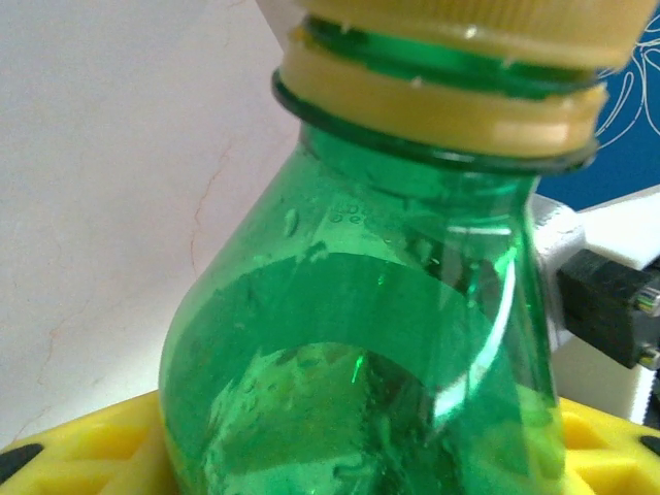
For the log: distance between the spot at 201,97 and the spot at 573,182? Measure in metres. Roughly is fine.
0.46 metres

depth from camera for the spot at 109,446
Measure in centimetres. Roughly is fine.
7 centimetres

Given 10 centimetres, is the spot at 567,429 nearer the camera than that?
yes

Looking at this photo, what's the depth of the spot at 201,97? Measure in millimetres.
397 millimetres

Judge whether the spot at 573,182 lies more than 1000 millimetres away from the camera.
no

